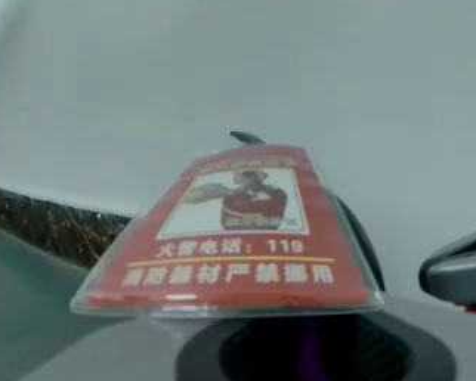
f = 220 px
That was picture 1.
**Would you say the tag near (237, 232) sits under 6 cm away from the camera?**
No

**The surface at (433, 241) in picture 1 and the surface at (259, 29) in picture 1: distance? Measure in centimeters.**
37.3

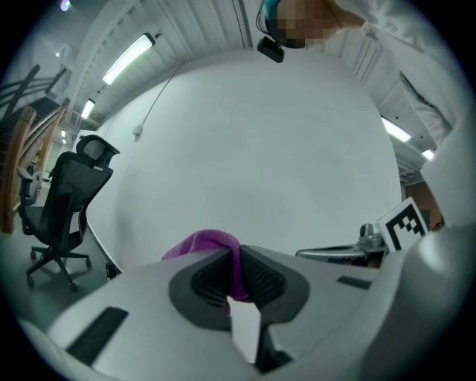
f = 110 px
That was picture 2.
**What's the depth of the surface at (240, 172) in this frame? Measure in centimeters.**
51.0

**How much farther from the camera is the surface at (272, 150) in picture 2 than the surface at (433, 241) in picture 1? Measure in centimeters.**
29.0

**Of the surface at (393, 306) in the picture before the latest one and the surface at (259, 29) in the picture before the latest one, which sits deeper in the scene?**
surface at (259, 29) in the picture before the latest one

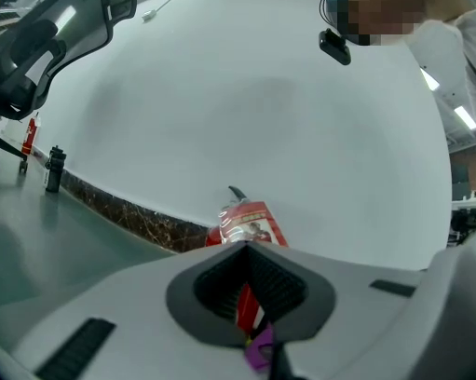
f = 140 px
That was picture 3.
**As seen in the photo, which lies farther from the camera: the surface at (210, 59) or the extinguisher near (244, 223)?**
surface at (210, 59)

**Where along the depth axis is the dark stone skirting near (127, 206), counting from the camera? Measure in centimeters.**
39.6

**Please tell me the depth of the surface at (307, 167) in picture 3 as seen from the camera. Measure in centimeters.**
34.4

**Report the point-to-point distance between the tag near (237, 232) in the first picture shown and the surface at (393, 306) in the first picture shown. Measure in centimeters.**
6.7

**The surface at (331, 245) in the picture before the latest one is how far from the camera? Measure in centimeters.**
36.5

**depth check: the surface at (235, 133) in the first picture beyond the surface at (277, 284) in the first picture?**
Yes

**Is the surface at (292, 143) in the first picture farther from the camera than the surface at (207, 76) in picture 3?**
No

